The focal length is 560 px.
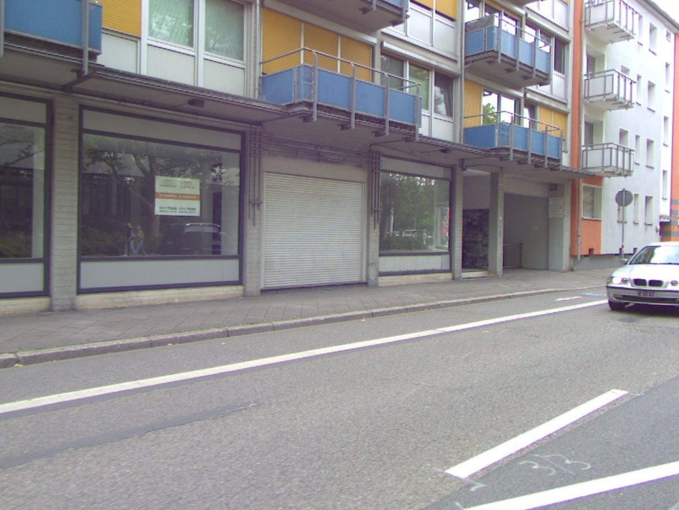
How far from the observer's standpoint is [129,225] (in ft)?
49.4

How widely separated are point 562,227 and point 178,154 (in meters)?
16.8

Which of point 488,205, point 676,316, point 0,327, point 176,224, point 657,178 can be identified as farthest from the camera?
point 657,178

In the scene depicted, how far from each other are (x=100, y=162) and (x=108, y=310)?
867 centimetres

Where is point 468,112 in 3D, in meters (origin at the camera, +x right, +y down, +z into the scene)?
(3.96, -4.32, 18.05)

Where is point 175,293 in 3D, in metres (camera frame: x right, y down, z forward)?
(-3.18, 0.73, 10.53)

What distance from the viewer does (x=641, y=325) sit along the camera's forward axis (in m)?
10.1

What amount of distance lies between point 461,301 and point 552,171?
37.5 ft

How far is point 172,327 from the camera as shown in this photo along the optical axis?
313 inches

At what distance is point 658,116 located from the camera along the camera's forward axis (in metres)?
33.0

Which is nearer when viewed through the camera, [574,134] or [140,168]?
[140,168]

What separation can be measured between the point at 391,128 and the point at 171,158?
5.53 metres

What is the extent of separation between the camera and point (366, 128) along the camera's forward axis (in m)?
12.7

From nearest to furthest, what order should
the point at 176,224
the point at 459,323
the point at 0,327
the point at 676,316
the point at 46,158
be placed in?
the point at 0,327, the point at 46,158, the point at 459,323, the point at 676,316, the point at 176,224

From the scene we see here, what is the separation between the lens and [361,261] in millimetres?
14562

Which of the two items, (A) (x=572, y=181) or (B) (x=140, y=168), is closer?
(B) (x=140, y=168)

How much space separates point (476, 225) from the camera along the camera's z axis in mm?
19860

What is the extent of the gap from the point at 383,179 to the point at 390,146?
10.9 feet

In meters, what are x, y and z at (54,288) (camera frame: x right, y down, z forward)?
(-4.64, 0.53, 8.63)

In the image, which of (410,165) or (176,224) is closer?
(176,224)

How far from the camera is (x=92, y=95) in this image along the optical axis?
8804 mm

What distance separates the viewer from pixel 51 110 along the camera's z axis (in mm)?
8460

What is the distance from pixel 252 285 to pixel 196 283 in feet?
4.43
